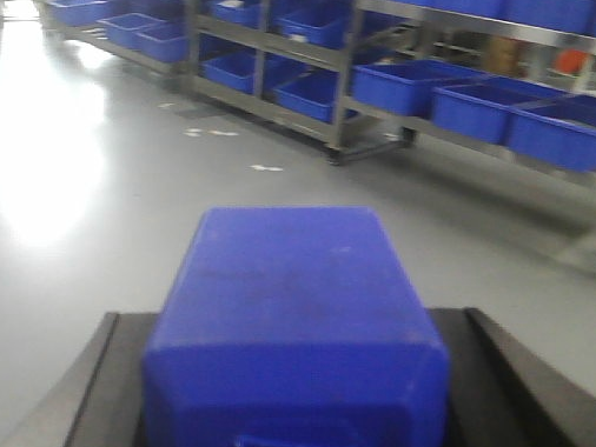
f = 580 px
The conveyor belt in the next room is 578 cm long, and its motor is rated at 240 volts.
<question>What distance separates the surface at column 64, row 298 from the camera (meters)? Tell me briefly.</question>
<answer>It's roughly 1.78 metres from the lens.</answer>
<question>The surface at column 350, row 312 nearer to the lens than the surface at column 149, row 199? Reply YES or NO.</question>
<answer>YES</answer>
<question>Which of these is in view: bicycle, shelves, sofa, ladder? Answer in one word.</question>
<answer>Shelves</answer>
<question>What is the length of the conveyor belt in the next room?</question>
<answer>The conveyor belt in the next room is 578 cm long.</answer>
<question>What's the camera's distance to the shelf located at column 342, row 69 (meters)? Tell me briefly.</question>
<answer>2.87 metres, roughly.</answer>
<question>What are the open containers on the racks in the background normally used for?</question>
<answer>Storing and sorting items</answer>
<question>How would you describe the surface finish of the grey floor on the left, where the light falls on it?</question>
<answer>Smooth and shiny, with bright reflections</answer>
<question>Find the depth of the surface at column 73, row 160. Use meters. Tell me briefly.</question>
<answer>The surface at column 73, row 160 sits about 2.75 metres away.</answer>
